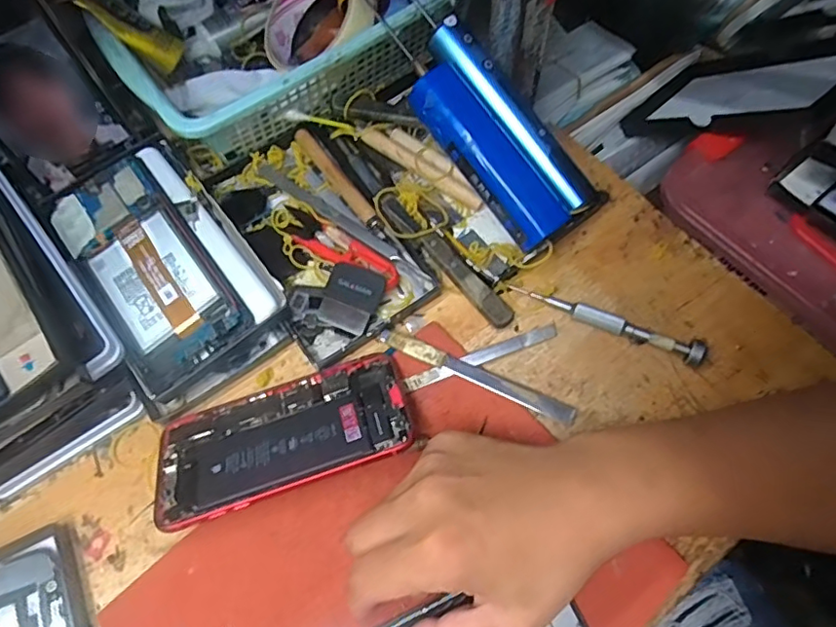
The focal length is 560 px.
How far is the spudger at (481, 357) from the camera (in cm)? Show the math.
Edge pixels: (407, 385), (556, 328)
Actual span across the view ≈ 10.2 cm
Apparent span = sqrt((556 - 407)^2 + (385 - 328)^2) = 160 px
Depth = focal length * actual span / apparent span = 560 * 10.2 / 160 = 35.7 cm
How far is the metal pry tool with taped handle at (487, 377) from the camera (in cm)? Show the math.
Edge pixels: (381, 333), (574, 418)
Actual span across the view ≈ 13.2 cm
Apparent span = sqrt((574 - 381)^2 + (418 - 333)^2) = 211 px
Depth = focal length * actual span / apparent span = 560 * 13.2 / 211 = 35.0 cm
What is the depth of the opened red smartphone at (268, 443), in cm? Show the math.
Edge pixels: (155, 483), (407, 392)
Actual span across the view ≈ 15.8 cm
Apparent span = sqrt((407 - 155)^2 + (483 - 392)^2) = 268 px
Depth = focal length * actual span / apparent span = 560 * 15.8 / 268 = 33.0 cm
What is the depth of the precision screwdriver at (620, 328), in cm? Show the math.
Edge pixels: (507, 287), (708, 355)
Actual span across the view ≈ 13.5 cm
Apparent span = sqrt((708 - 507)^2 + (355 - 287)^2) = 212 px
Depth = focal length * actual span / apparent span = 560 * 13.5 / 212 = 35.7 cm
